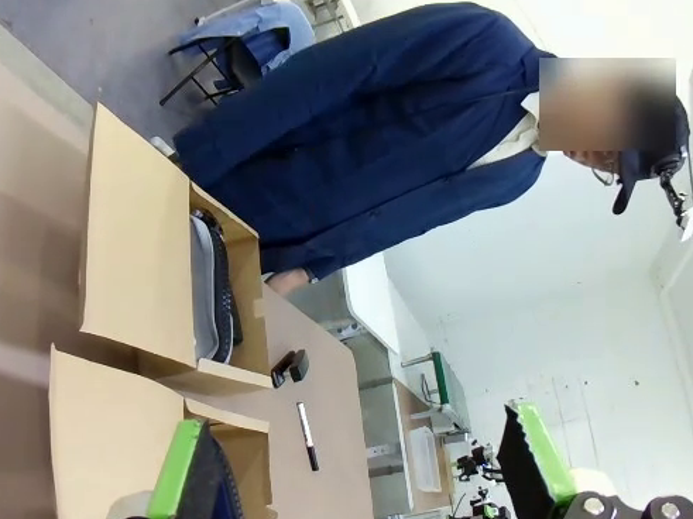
Can you tell how far pixel 425,492 is from the camera, in m? -> 2.01 metres
Can you tell how far pixel 251,59 is from the camera, in m? -> 2.36 metres
Can you tell how far pixel 24,501 is from the camera, in m? -> 0.35 metres
Can you tell how far pixel 160,123 is from the camera, in m? -> 2.10 metres
